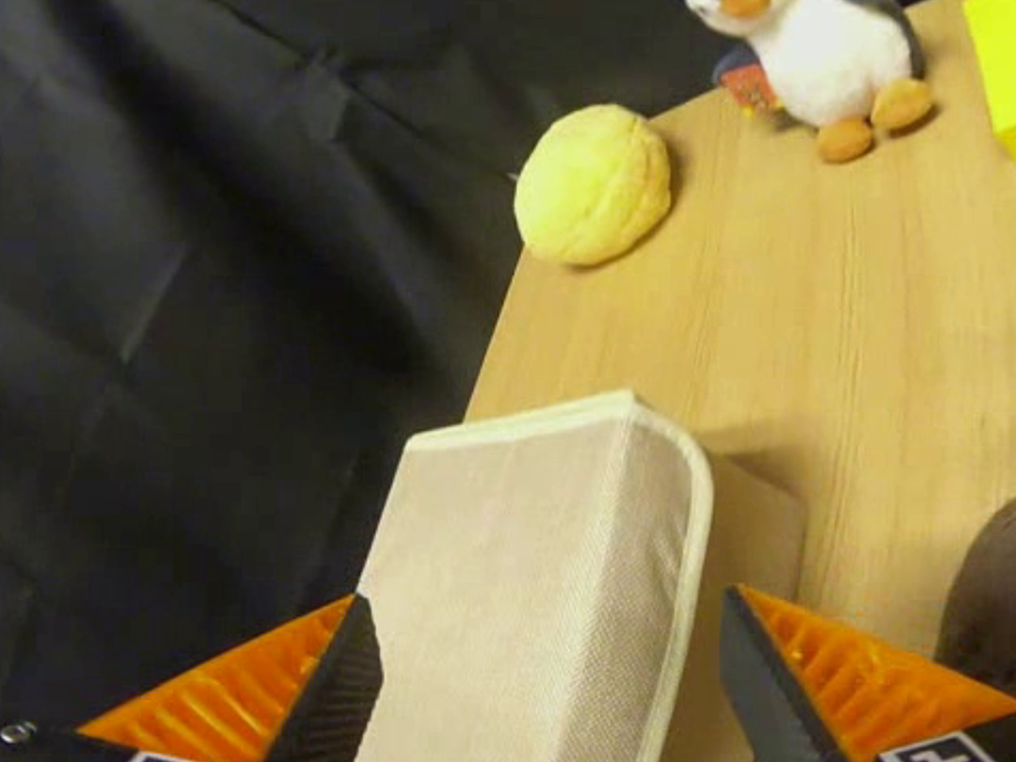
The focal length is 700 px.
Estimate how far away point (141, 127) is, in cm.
85.7
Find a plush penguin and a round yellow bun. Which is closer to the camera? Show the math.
Plush penguin: pixel (822, 28), depth ≈ 45.5 cm
Round yellow bun: pixel (594, 193), depth ≈ 61.8 cm
Compare the depths: 45.5 < 61.8
Closer to the camera: plush penguin
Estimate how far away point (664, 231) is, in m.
0.64
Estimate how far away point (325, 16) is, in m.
0.92
